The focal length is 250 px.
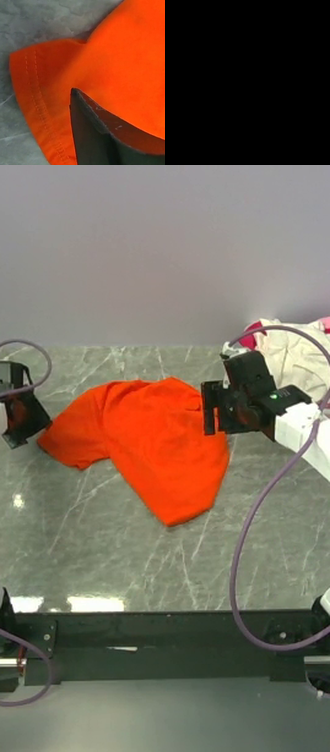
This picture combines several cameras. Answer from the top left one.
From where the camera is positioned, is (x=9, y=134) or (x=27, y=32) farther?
(x=9, y=134)

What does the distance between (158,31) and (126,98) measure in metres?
0.058

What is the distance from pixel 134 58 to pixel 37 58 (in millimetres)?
76

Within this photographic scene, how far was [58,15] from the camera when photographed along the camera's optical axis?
0.564 feet

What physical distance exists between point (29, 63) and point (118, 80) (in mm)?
72

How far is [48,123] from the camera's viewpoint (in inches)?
7.55

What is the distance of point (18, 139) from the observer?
7.88 inches

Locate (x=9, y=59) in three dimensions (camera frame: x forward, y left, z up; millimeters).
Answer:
(170, 52, 16)

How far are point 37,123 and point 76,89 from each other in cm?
6.3

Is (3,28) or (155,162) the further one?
(3,28)

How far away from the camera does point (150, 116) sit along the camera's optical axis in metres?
0.230

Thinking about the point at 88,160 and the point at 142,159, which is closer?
the point at 142,159

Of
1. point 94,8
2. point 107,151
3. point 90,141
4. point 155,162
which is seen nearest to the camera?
point 155,162

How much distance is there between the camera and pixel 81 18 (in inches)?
7.08

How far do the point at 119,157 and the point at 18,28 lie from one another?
12.4 centimetres

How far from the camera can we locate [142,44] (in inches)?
7.85

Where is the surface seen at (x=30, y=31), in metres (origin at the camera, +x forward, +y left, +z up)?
(0.168, 0.036, 0.035)

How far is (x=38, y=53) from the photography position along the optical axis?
172mm

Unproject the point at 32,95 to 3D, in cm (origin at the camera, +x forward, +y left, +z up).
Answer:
(17.9, 3.7, -0.9)

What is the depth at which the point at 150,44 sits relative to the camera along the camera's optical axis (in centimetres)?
20.2

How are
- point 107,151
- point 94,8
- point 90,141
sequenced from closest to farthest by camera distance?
point 107,151
point 90,141
point 94,8

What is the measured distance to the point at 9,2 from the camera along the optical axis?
15.5 centimetres

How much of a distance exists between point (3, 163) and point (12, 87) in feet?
0.227
